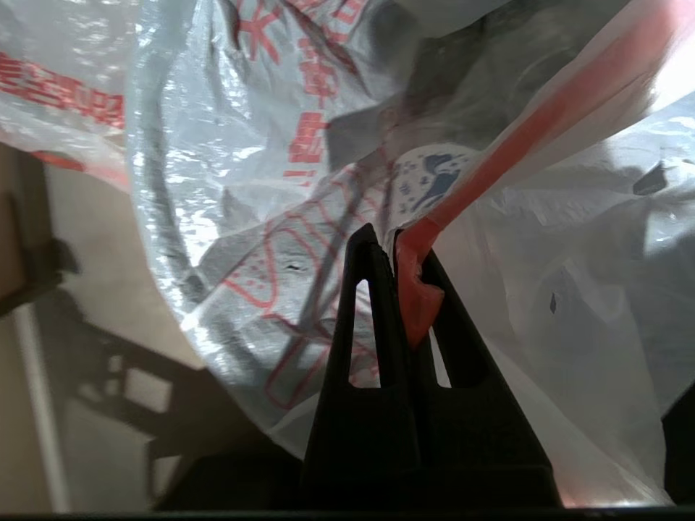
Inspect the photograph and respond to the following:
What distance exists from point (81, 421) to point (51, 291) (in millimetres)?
263

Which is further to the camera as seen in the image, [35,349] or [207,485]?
[35,349]

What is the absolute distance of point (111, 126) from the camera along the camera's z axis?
0.394m

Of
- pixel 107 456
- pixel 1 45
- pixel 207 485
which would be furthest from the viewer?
pixel 107 456

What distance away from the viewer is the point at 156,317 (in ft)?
2.059

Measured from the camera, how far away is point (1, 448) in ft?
2.649

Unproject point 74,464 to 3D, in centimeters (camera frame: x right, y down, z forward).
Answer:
(-51.4, 38.4, 87.2)

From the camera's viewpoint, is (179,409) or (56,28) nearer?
(56,28)

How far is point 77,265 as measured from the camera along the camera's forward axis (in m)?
0.638

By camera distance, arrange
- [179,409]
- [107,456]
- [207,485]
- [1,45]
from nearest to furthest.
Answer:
[1,45] < [207,485] < [179,409] < [107,456]

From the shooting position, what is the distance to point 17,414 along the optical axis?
812 millimetres

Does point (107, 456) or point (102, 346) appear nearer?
point (102, 346)

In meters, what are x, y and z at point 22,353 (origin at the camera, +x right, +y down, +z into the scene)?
(-0.538, 0.154, 0.769)

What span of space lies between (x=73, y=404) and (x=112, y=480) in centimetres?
16.6

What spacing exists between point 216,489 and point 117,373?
264 mm

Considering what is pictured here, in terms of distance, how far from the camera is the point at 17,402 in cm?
80.1

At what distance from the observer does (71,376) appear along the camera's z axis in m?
0.759

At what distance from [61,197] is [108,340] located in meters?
0.216

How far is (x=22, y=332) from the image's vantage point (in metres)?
0.749

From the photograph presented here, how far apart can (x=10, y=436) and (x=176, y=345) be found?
442 millimetres

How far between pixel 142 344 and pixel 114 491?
1.278ft

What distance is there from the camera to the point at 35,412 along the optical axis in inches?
32.92

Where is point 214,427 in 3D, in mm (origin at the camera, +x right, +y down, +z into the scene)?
(-194, 242, 675)
